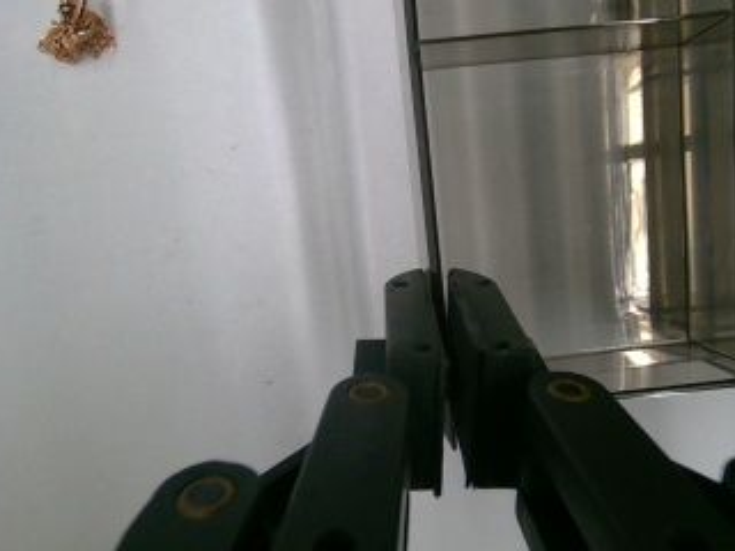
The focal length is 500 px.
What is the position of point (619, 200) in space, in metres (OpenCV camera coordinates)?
(0.079, -0.023, 0.152)

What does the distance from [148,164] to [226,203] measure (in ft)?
0.08

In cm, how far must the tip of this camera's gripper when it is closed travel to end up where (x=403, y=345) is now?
3.5

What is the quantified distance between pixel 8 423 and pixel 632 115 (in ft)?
0.69

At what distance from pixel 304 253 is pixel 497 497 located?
102 millimetres

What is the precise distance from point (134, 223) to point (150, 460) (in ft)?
0.24

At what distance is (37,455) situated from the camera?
15.7 cm

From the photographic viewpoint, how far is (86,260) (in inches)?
5.89

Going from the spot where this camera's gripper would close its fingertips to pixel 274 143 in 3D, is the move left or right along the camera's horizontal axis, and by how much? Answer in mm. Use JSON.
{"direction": "left", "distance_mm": 42}

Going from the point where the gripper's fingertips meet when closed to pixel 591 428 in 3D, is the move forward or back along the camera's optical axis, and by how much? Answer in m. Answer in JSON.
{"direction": "back", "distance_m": 0.051}

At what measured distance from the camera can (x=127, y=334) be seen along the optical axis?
0.15 meters

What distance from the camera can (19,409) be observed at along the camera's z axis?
154 mm

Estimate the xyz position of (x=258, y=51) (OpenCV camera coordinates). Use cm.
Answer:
(-3.1, -6.4, 14.4)

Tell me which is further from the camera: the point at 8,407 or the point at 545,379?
the point at 8,407

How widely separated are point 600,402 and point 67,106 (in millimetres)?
154

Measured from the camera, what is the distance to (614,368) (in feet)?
0.52

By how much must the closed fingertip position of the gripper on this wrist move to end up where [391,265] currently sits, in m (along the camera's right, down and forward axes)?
(-0.007, -0.010, 0.041)

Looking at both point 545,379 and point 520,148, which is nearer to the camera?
point 545,379

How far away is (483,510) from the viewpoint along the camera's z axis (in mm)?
164

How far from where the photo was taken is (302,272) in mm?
152

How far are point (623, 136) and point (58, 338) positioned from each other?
0.595 ft

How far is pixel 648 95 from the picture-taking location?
0.15m

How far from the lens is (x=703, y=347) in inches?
6.27

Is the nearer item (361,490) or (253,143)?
(361,490)

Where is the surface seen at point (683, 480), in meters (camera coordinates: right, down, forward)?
(0.034, 0.022, 0.052)
